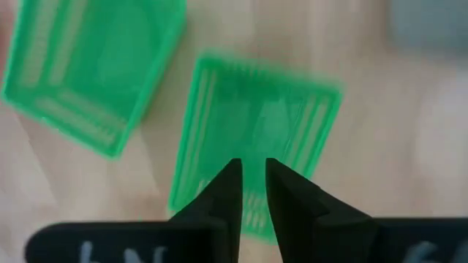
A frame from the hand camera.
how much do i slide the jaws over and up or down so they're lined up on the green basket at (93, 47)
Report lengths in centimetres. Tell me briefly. The move is 15.1 cm to the left and 5.2 cm up.
